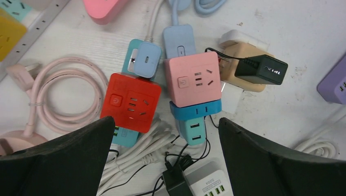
In this image, is the pink cube @ 193,79 less than 3 cm from the tips of the fingers? True or false?
Answer: False
how far do the fingers have to go forward to get to the black adapter @ 261,69
Report lengths in centimeters.
Answer: About 6.6 cm
Must the jaws be moved left so they line up with the black adapter @ 261,69? True or false?
Answer: False
